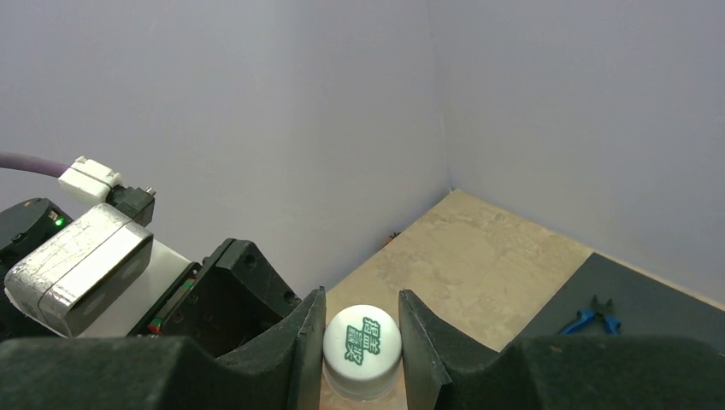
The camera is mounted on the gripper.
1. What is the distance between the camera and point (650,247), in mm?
Point (650,247) sits about 638 millimeters away.
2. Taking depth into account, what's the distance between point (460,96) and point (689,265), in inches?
Straight line: 19.8 inches.
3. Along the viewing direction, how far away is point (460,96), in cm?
Maybe 78.8 centimeters.
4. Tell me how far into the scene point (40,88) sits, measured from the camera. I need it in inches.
Its depth is about 17.3 inches.
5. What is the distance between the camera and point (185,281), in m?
Estimated at 0.193 meters.
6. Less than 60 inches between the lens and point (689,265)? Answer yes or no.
Yes
